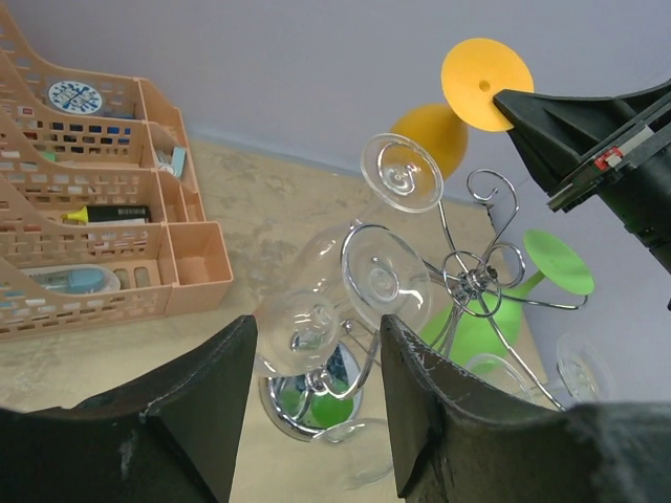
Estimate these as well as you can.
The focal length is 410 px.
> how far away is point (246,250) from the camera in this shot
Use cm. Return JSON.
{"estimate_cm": 61.5}
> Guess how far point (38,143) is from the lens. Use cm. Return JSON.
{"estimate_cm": 50.8}
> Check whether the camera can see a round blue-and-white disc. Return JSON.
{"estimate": true}
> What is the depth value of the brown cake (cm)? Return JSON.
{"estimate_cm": null}
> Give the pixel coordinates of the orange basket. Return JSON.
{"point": [194, 267]}
